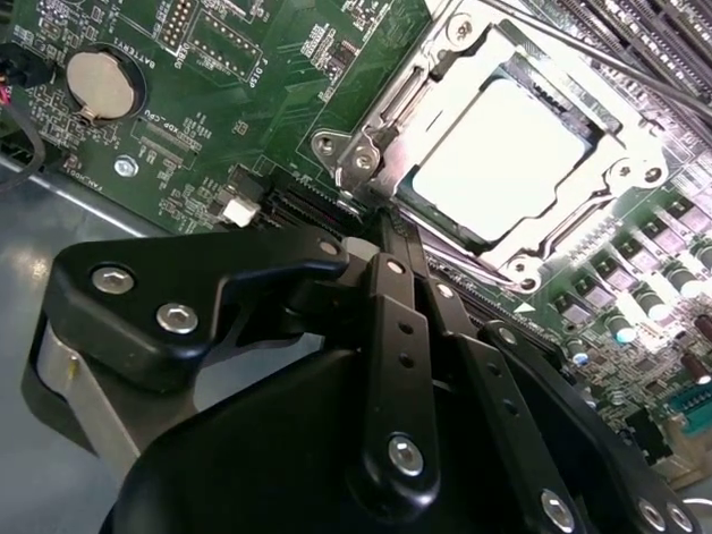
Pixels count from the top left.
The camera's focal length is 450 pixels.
Input: how far away is the motherboard socket at [370, 133] from point [372, 244]
(in mm) Answer in JSON.
Output: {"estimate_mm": 35}
Input: The cpu at [505, 167] is how far from the camera (mm)? Answer in JSON.
Output: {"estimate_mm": 142}
Input: Please give distance of point [209, 186] from the cpu at [505, 167]. (in mm) Answer in JSON.
Output: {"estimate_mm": 101}
Input: Does point [434, 320] appear deeper in the image than the motherboard socket at [370, 133]? Answer in JSON.
Output: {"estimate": false}
Input: From the camera, how far is point [209, 186] (mm)? Answer in JSON.
Output: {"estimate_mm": 159}
Input: Estimate the distance between the camera and point [641, 287]. (in mm) Answer in JSON.
Output: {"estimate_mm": 175}
Input: So how far is point [641, 287] from point [553, 22] (mm)? Answer in JSON.
Output: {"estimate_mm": 108}
Input: Is it more than 200 mm from the camera to point [281, 34]? Answer in JSON.
Output: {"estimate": false}
